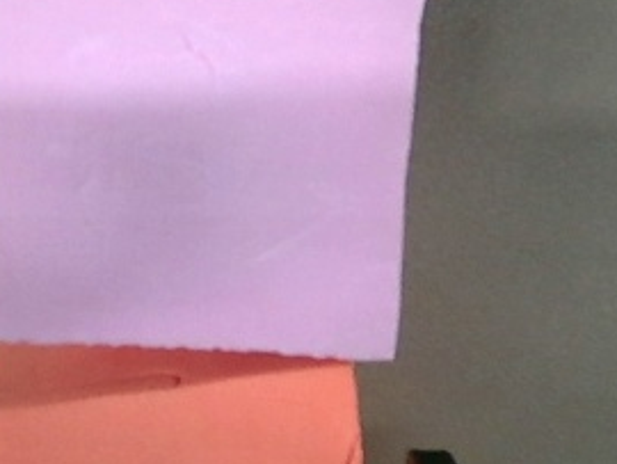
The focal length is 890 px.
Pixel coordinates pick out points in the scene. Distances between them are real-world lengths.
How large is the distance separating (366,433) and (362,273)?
7.3 cm

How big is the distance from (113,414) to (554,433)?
0.108 m

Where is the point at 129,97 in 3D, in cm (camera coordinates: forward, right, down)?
(11.8, -2.4, -1.8)

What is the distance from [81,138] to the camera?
0.118 meters

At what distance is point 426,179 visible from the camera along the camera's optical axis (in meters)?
0.181

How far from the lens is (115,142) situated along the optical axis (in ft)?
0.391

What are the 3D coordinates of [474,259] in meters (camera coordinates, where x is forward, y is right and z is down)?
(0.186, 0.033, 0.005)

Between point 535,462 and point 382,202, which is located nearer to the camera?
point 382,202

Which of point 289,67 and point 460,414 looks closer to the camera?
point 289,67

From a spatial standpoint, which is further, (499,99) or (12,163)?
(499,99)

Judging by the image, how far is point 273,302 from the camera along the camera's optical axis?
0.419 feet

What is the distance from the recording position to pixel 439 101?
178 millimetres

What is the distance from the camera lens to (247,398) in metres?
0.126

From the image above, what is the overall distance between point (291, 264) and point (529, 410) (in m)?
0.090

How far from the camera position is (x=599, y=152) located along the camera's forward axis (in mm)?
184

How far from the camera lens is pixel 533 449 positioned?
0.197 m

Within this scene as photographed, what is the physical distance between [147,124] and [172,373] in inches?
1.44

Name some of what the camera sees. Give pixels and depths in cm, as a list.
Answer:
- light pink block [190,122]: 12.0 cm
